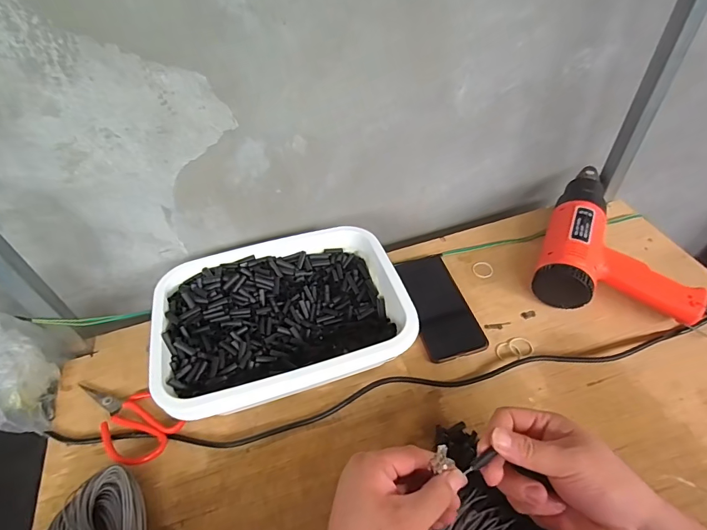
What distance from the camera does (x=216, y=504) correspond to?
0.427 m

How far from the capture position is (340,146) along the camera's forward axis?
0.577 meters

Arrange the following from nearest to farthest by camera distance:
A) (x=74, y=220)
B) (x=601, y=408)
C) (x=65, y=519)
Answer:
(x=65, y=519) < (x=601, y=408) < (x=74, y=220)

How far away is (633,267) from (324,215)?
43.0 centimetres

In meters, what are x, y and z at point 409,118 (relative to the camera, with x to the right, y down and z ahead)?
(0.078, -0.207, 0.579)

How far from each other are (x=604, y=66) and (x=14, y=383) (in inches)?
35.49

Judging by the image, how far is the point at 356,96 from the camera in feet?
1.744

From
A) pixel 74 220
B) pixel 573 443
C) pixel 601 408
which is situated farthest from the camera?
pixel 74 220

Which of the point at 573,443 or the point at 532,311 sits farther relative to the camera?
the point at 532,311

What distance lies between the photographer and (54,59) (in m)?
0.407

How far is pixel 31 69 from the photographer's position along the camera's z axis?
1.332 ft

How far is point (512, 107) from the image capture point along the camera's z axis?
2.058 ft

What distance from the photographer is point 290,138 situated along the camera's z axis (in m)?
0.544

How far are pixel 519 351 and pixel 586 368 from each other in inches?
2.97

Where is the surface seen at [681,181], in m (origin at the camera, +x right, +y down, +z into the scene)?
(0.722, -0.183, 0.914)

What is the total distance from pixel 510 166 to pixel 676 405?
0.414 metres

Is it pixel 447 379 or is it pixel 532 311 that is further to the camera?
pixel 532 311

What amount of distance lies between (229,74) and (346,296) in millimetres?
301

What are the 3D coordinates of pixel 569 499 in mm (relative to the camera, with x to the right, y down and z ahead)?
(166, 180, 319)

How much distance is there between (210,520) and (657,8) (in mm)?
861

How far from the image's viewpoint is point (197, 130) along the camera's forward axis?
0.500 m

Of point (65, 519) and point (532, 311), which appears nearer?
point (65, 519)

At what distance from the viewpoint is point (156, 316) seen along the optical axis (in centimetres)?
48.6
